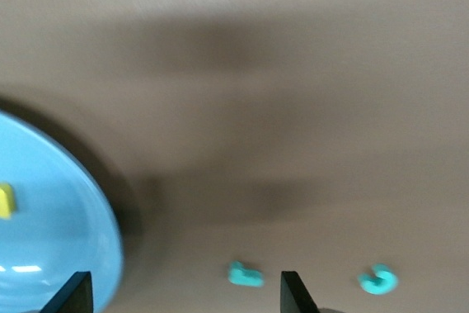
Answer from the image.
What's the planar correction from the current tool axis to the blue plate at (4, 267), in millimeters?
148 to the left; 30 down
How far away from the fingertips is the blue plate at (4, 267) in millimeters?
170
